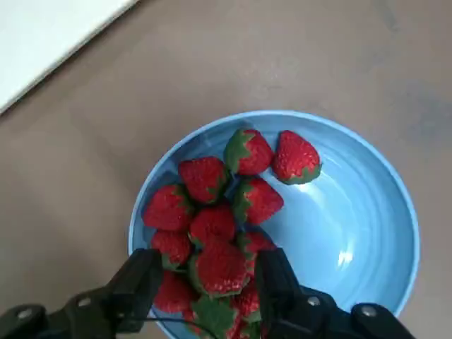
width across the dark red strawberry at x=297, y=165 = 29 millimetres.
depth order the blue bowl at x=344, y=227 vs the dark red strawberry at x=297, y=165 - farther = The blue bowl.
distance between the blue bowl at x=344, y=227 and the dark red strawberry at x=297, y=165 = 70 millimetres.
